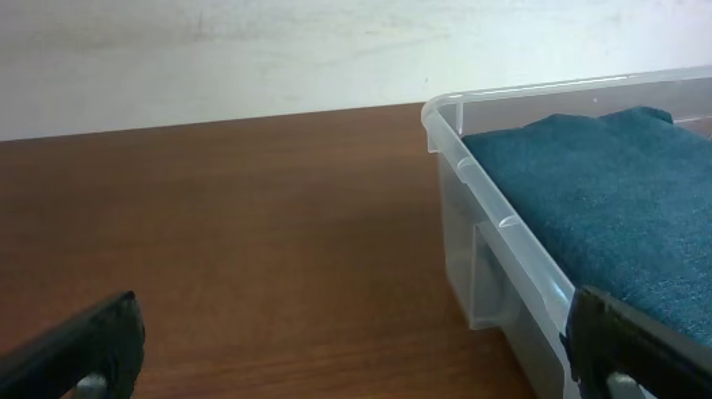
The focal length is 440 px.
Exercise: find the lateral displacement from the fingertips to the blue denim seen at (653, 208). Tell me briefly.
Looks like 14.0 centimetres right.
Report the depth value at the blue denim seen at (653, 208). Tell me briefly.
20.6 centimetres from the camera.
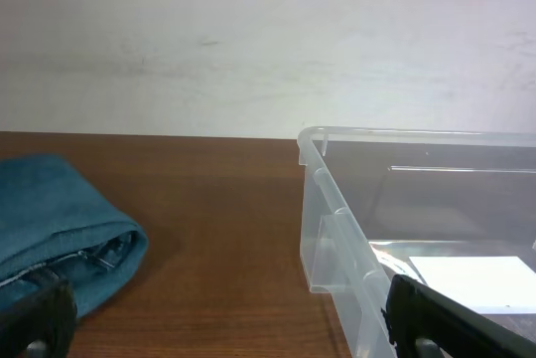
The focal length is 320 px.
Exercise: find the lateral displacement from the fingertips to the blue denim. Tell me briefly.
Looks like 19.2 centimetres left.
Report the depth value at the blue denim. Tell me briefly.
28.7 centimetres from the camera.
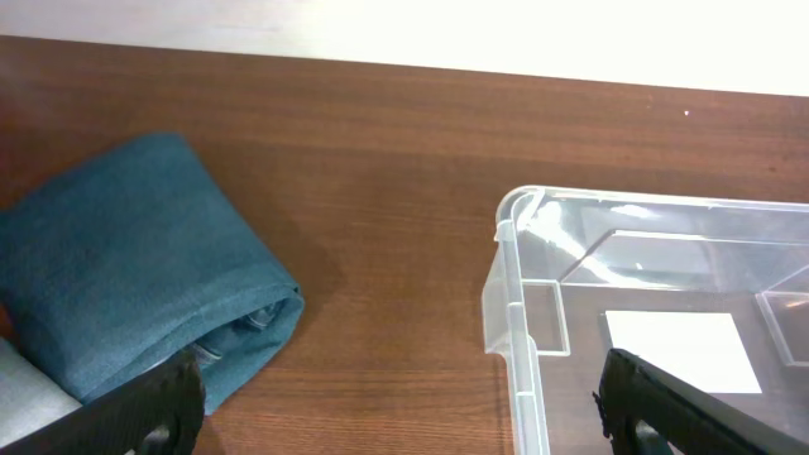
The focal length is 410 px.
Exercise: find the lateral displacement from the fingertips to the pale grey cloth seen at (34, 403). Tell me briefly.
Looks like 24.6 centimetres left.
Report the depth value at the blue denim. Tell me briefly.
32.2 centimetres from the camera.
